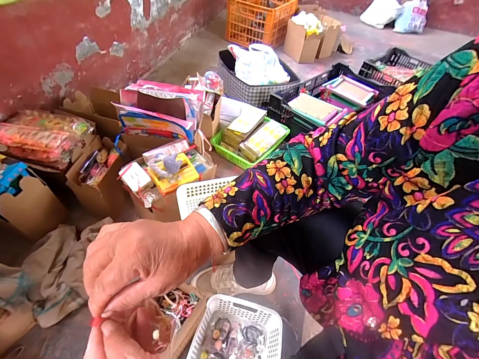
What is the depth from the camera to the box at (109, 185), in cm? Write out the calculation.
Edges: (98, 136), (98, 217)
Actual span parallel to the image plane ≈ 27.0 cm
Span in the image = 217 − 136 = 81 px
Focal length ≈ 250 px
Distance from the camera = focal length × actual span / span in the image = 250 × 27.0 / 81 = 83.3 cm
